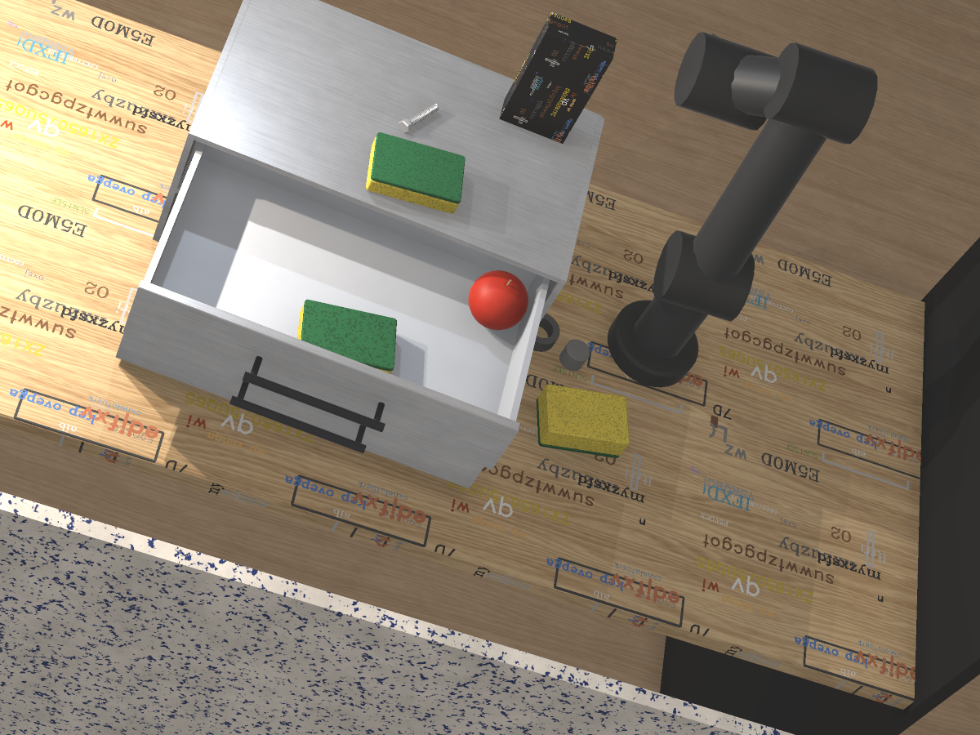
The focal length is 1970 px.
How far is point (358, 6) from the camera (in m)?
4.079
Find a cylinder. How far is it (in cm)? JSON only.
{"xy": [574, 354], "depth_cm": 256.7}
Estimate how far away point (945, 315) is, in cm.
278.7
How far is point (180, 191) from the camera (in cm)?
228.8
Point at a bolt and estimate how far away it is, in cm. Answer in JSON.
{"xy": [417, 118], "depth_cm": 241.7}
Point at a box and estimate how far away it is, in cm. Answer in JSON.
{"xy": [558, 77], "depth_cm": 240.1}
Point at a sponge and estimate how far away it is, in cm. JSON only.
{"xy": [416, 173], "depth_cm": 234.9}
